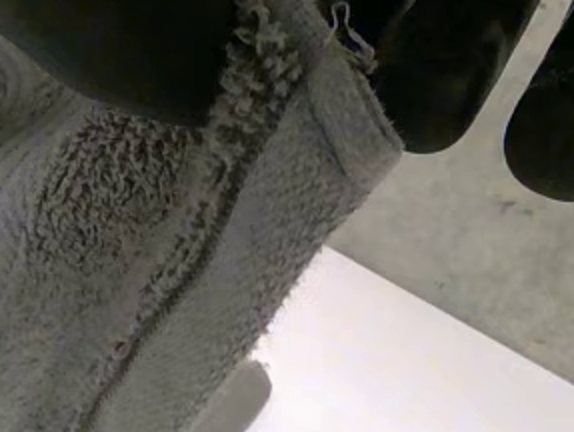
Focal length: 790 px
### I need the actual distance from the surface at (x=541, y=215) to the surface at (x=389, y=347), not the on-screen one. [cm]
roughly 18.6 cm

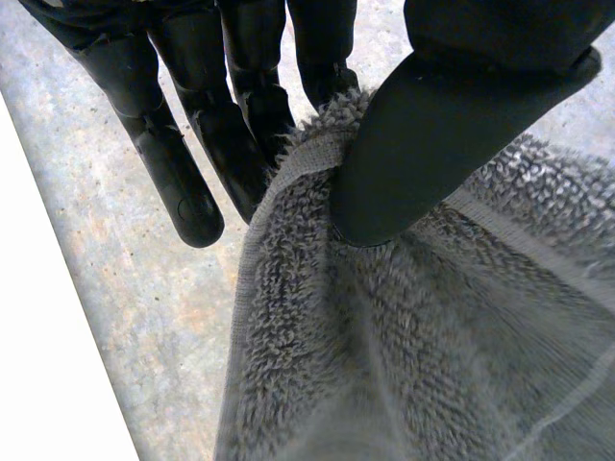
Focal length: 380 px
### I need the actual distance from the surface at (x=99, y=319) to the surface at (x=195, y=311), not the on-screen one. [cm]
roughly 16.9 cm

